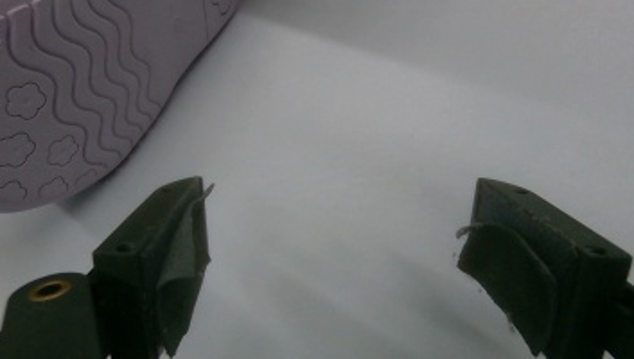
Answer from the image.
Q1. Which is closer: the point at 105,17, the point at 119,146?
A1. The point at 105,17 is in front.

Q2. Is it the point at 20,103 or the point at 223,246 that's farther from the camera?
A2. The more distant is the point at 223,246.

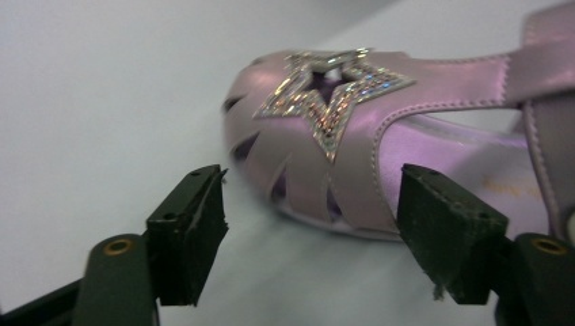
Q3. Which is closer: the point at 254,55, the point at 280,213?
A3. The point at 280,213 is in front.

Q4. Is it the point at 37,91 or the point at 307,261 that's farther from the camera?
A4. The more distant is the point at 37,91.

